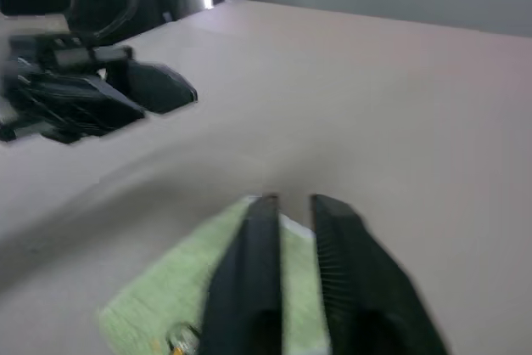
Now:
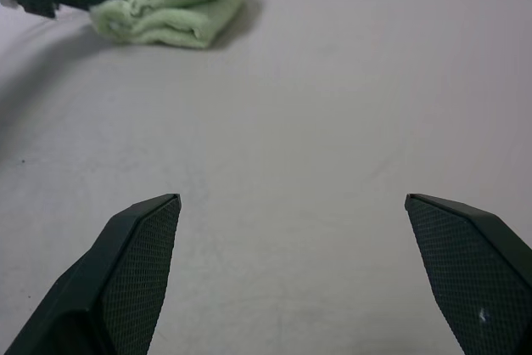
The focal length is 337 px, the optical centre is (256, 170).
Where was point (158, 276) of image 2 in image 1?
on the gripper
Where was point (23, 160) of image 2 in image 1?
[33, 251]
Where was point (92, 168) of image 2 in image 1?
[105, 259]
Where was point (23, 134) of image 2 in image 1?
[32, 223]
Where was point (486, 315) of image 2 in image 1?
on the gripper
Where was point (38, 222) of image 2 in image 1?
[52, 317]
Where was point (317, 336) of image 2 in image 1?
out of view
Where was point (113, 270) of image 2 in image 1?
on the gripper
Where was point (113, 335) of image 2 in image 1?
on the gripper
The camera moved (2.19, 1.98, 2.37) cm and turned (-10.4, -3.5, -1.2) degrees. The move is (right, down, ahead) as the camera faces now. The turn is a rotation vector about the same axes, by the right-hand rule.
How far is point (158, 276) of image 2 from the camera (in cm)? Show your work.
Same point in image 1: it moves with the camera, so can't triangulate
Estimated depth ≈ 8.2 cm
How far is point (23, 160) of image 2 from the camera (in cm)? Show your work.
Same point in image 1: (33, 251)
Lens distortion: small
Corrected for the turn = (33, 251) rotated by (10.4, 3.5, 1.2) degrees = (66, 182)
Disparity in x = 66 − 23 = 43 px
Pixels from centre = 66 − 256 = -190 px
Depth = (focal length × move right − pixels from centre × move ahead) / disparity = (337 × 2.19 − (-190) × 2.37) / 43 = (738.03 − (-450.3)) / 43 = 1188.33 / 43 = 27.6 cm
